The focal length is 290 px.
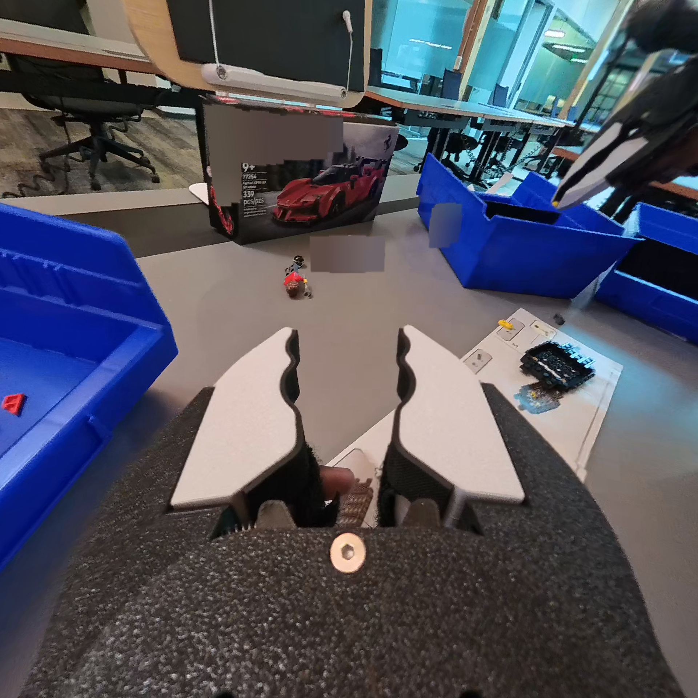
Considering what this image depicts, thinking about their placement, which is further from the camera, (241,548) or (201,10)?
(201,10)

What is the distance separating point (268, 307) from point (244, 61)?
31.1cm

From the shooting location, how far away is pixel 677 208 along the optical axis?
137.4 centimetres

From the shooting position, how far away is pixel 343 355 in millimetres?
273

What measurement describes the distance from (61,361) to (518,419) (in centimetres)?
27.6

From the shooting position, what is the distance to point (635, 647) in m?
0.042

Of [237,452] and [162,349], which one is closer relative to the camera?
[237,452]

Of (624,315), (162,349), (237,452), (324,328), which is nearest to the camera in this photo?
(237,452)

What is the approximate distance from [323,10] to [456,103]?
349.5 cm

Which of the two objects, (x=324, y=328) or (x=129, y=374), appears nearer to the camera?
(x=129, y=374)

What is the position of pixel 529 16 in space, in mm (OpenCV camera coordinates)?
(3073, -5654, 4986)

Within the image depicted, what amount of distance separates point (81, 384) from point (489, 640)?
18.3 cm

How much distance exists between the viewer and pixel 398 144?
263.2cm

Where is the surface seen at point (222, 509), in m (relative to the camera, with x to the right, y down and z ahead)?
(-0.026, 0.033, 0.060)

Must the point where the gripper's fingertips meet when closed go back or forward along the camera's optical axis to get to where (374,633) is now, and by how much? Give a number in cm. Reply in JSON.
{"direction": "back", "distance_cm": 10.3}

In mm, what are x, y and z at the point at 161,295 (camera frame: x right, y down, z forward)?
(-185, -53, 289)

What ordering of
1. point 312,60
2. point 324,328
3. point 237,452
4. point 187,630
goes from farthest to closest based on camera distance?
point 312,60 → point 324,328 → point 237,452 → point 187,630

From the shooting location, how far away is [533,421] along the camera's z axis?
25.3 centimetres

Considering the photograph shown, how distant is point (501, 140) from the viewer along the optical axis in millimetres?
3839

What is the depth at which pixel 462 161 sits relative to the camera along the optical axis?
4115 mm

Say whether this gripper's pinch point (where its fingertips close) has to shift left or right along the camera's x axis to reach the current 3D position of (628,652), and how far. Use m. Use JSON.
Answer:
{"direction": "right", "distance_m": 0.040}

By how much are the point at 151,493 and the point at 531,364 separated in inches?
12.71

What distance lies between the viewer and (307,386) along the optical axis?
0.241 m

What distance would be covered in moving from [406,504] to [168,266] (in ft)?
1.094

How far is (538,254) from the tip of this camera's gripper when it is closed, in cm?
35.0

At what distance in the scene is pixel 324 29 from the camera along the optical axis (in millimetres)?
402

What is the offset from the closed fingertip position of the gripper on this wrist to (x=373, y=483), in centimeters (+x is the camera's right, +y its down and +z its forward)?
(1.6, 9.6, 4.7)
